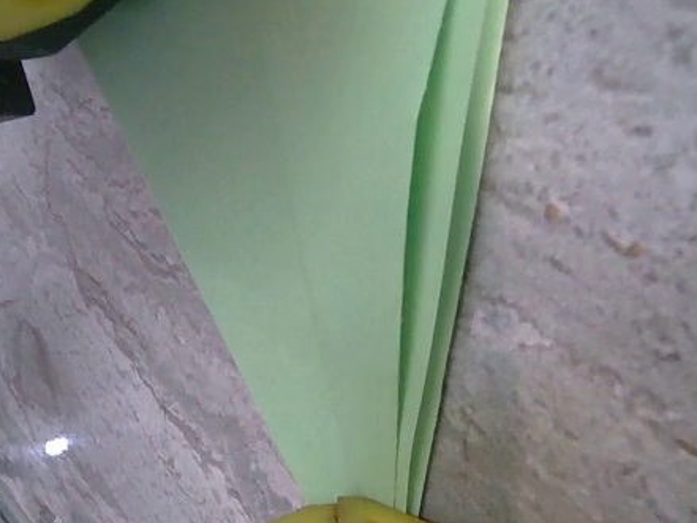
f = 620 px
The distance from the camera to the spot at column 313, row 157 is 8 cm.
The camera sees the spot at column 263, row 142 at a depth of 9 cm.
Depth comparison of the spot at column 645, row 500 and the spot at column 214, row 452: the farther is the spot at column 214, row 452.
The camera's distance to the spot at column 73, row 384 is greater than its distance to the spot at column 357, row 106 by 8 cm.
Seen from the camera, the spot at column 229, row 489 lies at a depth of 12 cm.
